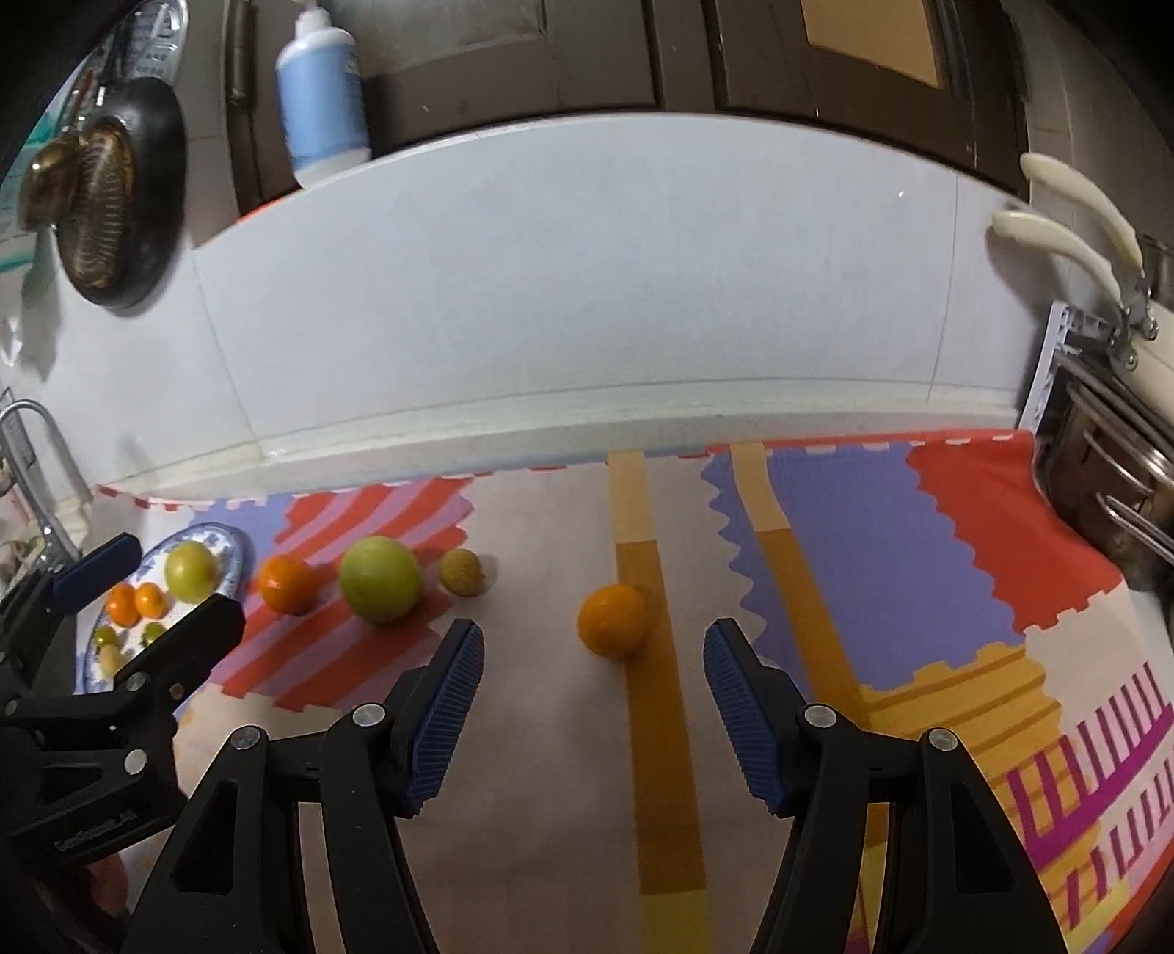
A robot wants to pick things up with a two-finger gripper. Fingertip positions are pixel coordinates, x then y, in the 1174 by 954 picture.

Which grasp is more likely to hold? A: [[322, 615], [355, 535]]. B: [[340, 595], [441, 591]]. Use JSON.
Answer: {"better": "B", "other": "misses"}

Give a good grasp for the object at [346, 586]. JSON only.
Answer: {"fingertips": [[332, 596], [452, 583]]}

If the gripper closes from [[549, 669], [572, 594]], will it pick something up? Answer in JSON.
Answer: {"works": false, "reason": "slips"}

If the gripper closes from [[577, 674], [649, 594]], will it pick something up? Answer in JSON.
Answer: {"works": true}

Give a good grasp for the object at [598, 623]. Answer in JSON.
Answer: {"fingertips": [[558, 638], [668, 627]]}

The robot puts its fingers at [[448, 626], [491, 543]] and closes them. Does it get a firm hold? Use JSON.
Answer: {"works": true}

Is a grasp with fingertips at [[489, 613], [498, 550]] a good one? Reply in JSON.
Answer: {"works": false, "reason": "slips"}

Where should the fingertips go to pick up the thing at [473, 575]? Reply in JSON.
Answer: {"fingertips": [[463, 622], [467, 547]]}

